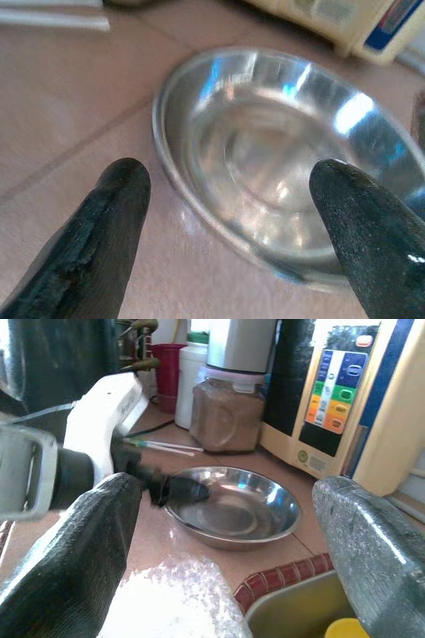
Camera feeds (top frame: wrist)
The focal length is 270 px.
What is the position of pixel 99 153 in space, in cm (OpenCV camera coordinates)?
(-6.5, -0.3, 15.2)

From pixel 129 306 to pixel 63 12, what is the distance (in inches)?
8.89

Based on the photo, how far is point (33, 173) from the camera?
13.7cm

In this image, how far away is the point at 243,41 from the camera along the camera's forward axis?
0.26 meters

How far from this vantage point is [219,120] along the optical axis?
190 mm

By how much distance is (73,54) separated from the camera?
7.62 inches

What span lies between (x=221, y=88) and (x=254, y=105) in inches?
1.20

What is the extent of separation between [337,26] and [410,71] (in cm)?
14.1

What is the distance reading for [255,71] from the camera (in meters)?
0.19

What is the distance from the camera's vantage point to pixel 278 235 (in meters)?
0.15

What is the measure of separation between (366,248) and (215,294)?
78 millimetres

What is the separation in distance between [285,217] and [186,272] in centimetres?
6.6

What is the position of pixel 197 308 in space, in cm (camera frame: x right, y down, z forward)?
(-0.7, 6.7, 11.8)

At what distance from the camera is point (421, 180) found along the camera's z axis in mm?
166

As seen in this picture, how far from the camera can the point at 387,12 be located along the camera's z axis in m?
0.23

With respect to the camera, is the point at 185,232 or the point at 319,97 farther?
the point at 319,97

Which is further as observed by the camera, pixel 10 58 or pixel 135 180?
pixel 10 58

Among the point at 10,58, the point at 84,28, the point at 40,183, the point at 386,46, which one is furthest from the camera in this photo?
the point at 386,46

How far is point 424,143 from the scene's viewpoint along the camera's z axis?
0.803 ft

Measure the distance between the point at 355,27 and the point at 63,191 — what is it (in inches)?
10.77

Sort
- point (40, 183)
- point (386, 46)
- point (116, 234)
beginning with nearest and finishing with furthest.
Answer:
point (116, 234) < point (40, 183) < point (386, 46)

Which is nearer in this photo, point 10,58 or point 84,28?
point 10,58

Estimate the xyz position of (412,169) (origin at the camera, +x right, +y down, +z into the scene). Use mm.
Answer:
(130, 7, 173)
